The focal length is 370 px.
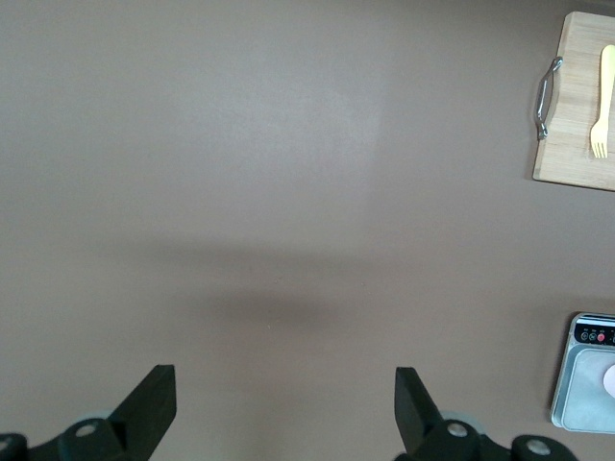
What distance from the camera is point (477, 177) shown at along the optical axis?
0.56 metres

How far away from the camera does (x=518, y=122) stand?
554mm

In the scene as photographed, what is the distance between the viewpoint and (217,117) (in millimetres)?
517

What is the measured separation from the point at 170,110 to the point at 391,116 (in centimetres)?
31.1

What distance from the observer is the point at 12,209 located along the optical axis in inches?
20.20

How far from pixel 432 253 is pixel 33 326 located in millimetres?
606

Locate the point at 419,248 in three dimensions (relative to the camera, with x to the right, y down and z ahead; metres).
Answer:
(0.167, 0.021, 0.572)

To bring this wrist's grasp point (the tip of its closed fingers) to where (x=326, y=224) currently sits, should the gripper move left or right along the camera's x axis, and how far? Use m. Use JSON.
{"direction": "right", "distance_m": 0.034}

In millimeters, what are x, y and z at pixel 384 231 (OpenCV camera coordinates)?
(112, -4, 563)

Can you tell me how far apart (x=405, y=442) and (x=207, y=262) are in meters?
0.46

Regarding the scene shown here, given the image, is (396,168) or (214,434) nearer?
(396,168)

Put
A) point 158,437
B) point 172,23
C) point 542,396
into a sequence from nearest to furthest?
point 158,437, point 172,23, point 542,396

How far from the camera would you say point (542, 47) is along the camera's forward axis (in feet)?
1.77

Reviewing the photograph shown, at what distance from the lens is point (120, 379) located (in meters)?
0.56

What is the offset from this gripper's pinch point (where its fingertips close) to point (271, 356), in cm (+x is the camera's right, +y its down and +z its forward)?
(-5.0, 12.8, 41.5)

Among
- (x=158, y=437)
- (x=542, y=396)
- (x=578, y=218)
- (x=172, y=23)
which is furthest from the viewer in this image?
(x=542, y=396)

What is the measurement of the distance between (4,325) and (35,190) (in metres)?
0.20

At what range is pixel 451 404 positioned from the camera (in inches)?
24.39

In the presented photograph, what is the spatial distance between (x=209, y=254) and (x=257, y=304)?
4.10 inches

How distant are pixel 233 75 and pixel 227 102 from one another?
0.04 m

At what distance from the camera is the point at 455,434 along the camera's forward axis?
0.10 metres

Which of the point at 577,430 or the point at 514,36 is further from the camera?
the point at 577,430

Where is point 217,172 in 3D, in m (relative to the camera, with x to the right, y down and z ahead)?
(-0.132, -0.089, 0.529)

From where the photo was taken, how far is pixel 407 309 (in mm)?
586

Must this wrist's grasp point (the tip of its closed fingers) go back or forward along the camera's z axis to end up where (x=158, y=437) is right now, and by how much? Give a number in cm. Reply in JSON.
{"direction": "back", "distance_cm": 3.2}

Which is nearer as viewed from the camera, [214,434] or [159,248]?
[159,248]

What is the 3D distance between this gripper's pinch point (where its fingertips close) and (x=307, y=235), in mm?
395
